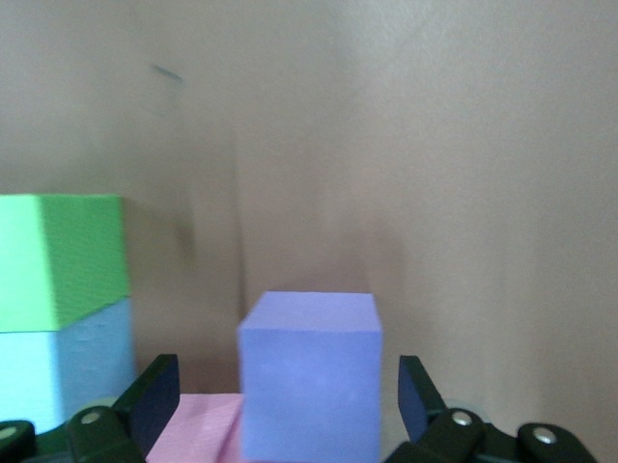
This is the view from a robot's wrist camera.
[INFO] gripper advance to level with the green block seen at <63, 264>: 0.3 in.
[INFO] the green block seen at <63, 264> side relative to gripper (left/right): Left.
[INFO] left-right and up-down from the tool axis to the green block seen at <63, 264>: Left by 4.0 in; up by 1.9 in.
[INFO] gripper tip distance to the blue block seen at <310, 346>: 1.1 in.
